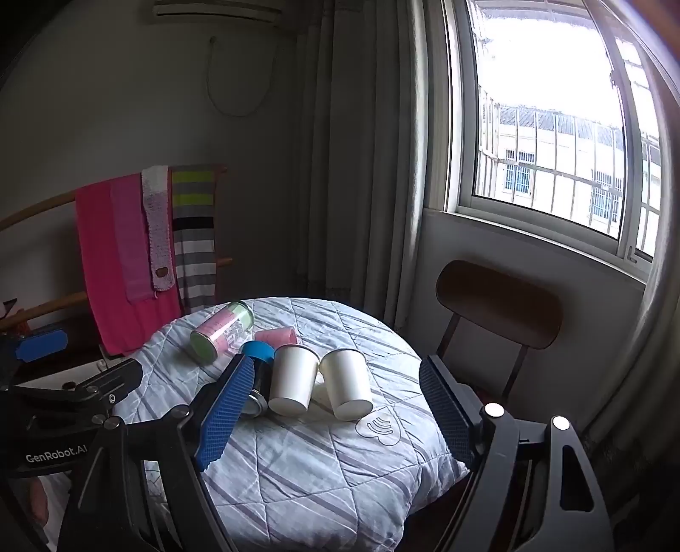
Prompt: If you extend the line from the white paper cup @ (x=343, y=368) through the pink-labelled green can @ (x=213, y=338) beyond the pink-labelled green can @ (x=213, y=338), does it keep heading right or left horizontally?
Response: left

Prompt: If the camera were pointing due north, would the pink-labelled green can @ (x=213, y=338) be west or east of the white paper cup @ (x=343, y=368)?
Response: west

